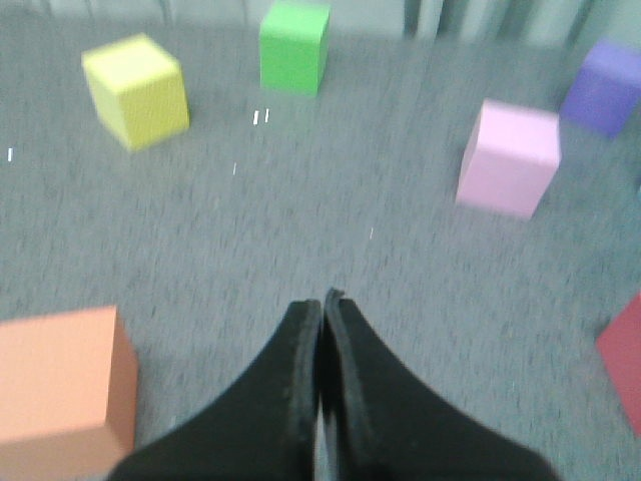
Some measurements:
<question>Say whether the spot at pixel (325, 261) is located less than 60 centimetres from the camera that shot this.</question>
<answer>Yes</answer>
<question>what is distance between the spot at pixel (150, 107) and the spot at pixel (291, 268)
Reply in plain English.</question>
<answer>The distance is about 19.5 centimetres.</answer>
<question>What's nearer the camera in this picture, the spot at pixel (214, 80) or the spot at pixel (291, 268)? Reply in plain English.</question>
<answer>Looks like the spot at pixel (291, 268).</answer>
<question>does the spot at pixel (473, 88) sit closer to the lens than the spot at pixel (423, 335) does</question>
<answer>No</answer>
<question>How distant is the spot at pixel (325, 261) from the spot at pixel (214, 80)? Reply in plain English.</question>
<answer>Estimated: 26.7 centimetres.</answer>
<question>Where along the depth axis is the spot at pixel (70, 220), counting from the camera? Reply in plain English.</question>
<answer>Close to 38.4 centimetres.</answer>
